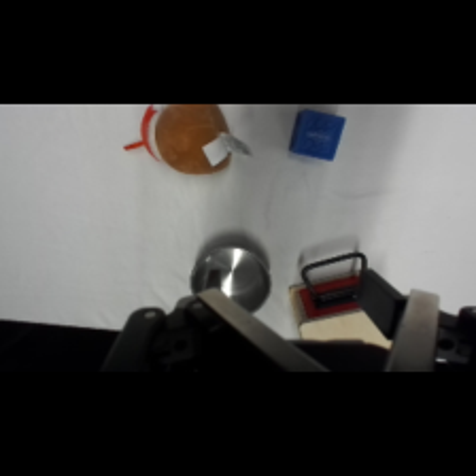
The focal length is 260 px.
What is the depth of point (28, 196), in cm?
43.4
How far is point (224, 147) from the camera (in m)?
0.322
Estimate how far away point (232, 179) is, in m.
0.412
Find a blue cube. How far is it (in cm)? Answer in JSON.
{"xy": [315, 134], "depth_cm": 33.8}
